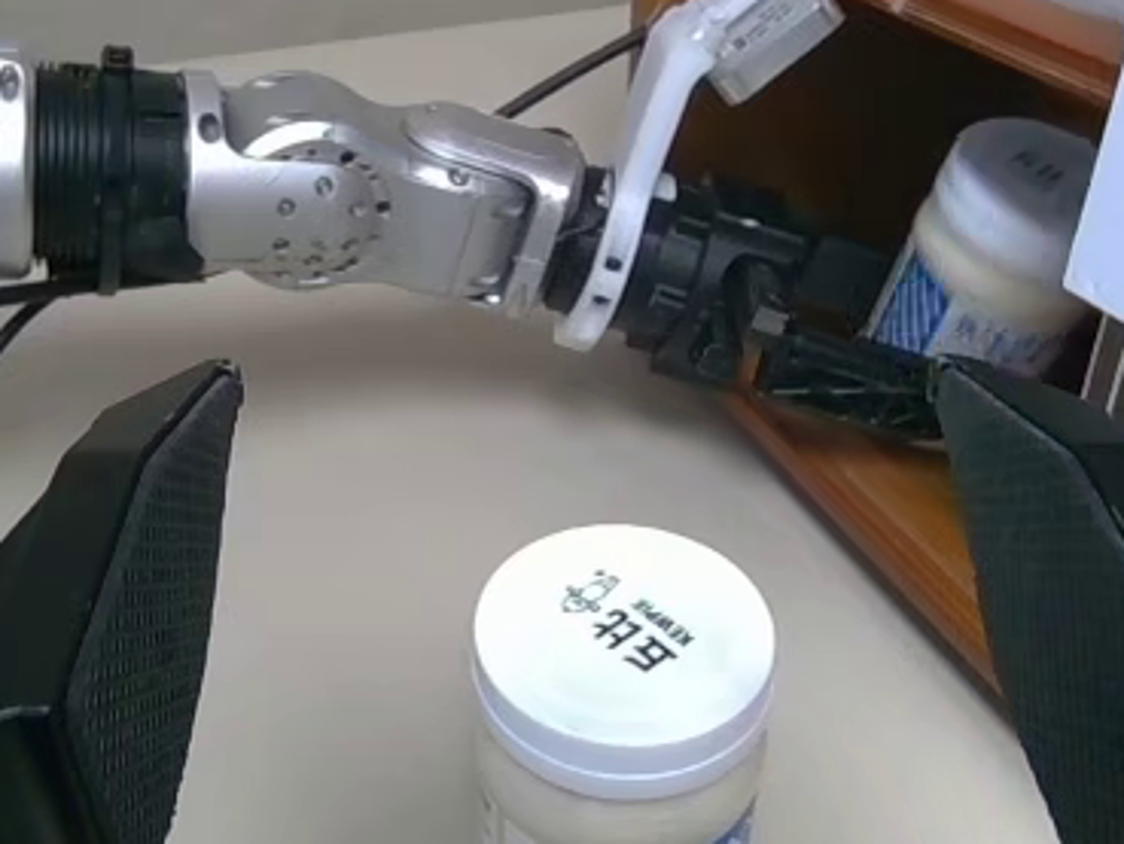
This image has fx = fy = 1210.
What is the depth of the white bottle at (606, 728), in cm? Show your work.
Actual span ≈ 4.7 cm
Opposite edges: (482, 728), (763, 728)
Span in pixels = 763 - 482 = 281 px
Distance = focal length × actual span / span in pixels = 1210 × 4.7 / 281 = 20.2 cm
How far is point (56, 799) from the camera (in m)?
0.070
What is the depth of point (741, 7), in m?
0.316
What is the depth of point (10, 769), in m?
0.067
